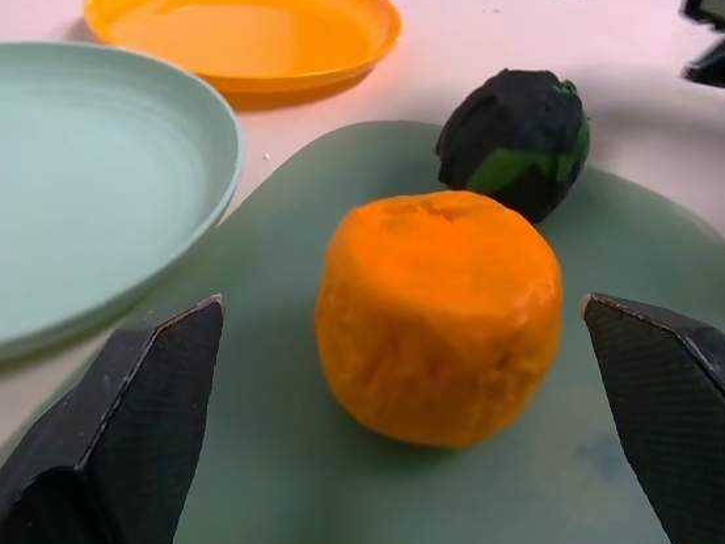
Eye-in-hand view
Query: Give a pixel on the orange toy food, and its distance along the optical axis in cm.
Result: (437, 316), 11.3 cm
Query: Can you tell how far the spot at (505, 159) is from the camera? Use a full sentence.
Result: The depth of the spot at (505, 159) is 19.0 cm.
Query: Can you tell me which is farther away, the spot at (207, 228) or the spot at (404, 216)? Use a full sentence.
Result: As for the spot at (207, 228) and the spot at (404, 216), the farther away is the spot at (207, 228).
